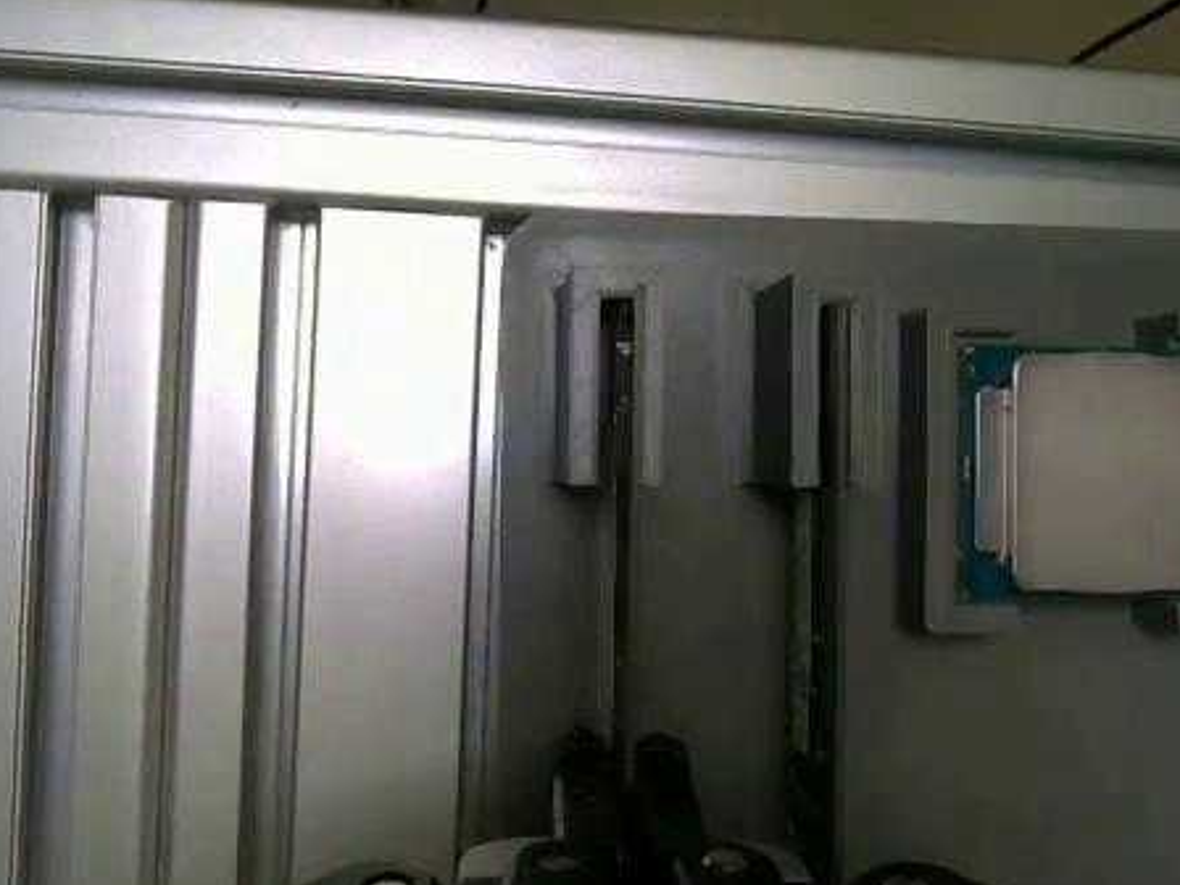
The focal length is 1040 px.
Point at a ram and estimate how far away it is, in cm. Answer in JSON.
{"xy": [617, 507], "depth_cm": 18.0}
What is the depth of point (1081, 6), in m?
1.103
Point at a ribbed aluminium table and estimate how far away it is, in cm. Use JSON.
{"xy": [82, 617], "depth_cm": 18.6}
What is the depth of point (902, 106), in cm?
19.8
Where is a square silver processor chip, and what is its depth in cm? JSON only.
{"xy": [1115, 470], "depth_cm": 17.7}
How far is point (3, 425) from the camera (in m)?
0.186
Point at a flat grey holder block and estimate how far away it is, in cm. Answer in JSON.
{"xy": [1060, 802], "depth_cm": 18.9}
